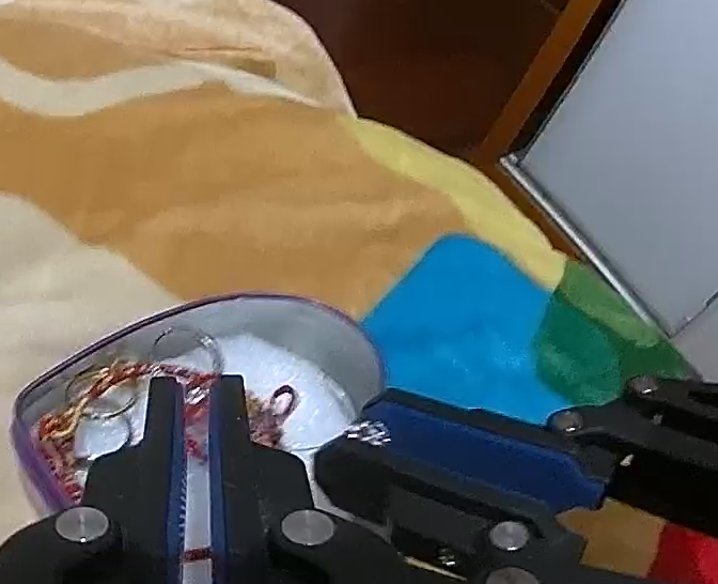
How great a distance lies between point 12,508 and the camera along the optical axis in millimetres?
147

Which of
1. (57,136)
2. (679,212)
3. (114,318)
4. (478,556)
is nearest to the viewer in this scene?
(478,556)

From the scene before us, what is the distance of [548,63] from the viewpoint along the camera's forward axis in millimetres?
1101

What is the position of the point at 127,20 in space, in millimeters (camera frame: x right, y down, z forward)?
(-160, -194, 420)

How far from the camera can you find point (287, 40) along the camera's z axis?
484 mm

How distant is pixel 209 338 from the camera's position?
0.575 ft

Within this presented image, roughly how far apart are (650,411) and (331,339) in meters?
0.089

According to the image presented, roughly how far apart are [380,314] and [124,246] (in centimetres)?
9.2

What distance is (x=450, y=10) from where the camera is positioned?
1894 mm

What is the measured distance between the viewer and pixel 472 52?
5.825 feet

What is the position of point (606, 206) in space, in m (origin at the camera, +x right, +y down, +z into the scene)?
(0.474, -0.147, 1.176)

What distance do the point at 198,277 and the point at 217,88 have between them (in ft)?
0.377

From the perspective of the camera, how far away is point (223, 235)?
226 mm

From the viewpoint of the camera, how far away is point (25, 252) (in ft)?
0.626

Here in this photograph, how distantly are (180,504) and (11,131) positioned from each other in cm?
17.5

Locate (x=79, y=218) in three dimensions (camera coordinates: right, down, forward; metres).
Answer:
(-0.095, -0.024, 0.208)

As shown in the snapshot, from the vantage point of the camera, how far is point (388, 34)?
1.651 metres

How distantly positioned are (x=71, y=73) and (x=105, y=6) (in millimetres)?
231

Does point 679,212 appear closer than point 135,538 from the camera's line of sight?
No

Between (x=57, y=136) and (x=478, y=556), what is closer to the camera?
(x=478, y=556)

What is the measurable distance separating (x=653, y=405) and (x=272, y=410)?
0.097m

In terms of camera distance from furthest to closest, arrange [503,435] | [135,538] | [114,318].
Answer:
[114,318], [503,435], [135,538]

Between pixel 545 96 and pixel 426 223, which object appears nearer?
pixel 426 223
